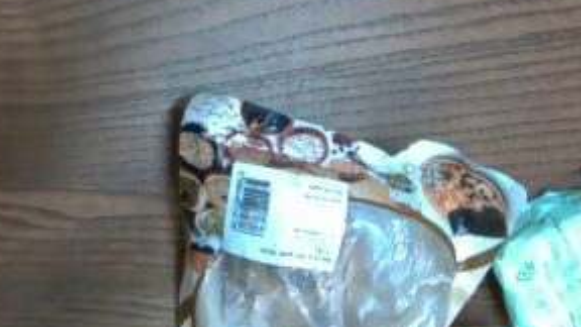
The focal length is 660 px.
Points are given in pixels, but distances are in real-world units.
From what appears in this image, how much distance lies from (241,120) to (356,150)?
0.050 m

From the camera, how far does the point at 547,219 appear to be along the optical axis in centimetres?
33.6

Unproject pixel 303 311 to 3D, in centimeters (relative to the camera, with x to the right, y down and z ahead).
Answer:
(0.5, 6.3, 28.4)

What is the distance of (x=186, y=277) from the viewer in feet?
0.983

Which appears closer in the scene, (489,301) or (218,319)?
(218,319)

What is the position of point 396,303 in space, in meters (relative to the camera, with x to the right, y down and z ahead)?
(0.043, 0.058, 0.283)

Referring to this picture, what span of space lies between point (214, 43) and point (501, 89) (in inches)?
5.72

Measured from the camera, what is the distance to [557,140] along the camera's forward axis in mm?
352

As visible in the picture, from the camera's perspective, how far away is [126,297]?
307mm

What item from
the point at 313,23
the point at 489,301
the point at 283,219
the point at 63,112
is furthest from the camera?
the point at 489,301

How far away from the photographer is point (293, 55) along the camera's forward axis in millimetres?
317

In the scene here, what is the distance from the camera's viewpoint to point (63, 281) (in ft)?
0.983

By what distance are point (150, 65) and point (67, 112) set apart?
4.4 cm

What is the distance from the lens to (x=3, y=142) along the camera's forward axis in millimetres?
288

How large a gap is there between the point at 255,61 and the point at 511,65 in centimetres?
13.0

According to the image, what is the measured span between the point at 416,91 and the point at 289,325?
0.130m

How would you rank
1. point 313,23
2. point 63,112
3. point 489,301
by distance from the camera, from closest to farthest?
point 63,112, point 313,23, point 489,301

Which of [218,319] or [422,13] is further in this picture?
[422,13]

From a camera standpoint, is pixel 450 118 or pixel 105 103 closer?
pixel 105 103

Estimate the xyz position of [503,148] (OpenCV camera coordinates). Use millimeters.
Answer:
(105, -8, 345)

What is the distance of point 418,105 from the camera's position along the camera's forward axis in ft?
1.093

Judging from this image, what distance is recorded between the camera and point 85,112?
29.6 cm

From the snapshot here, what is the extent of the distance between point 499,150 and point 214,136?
15.3 cm
